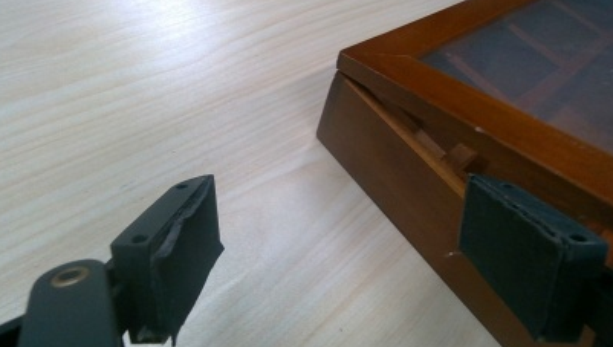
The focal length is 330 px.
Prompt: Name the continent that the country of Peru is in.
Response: South America

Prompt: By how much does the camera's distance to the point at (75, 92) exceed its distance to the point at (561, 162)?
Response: About 8.3cm

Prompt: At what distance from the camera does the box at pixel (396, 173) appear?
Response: About 16.4cm

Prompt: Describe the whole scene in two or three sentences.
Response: A brown wooden box with a framed, see-through panel in its lid sits on a pale wood-grain surface, and the lid is slightly raised. Two dark gripper fingers reach in from the bottom of the view, with the right one beside or against the box.

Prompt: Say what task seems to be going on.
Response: The gripper seems to be opening or closing the lid of a wooden box.

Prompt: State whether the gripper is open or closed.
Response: It is open.

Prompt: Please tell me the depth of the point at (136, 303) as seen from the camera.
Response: About 6.2cm

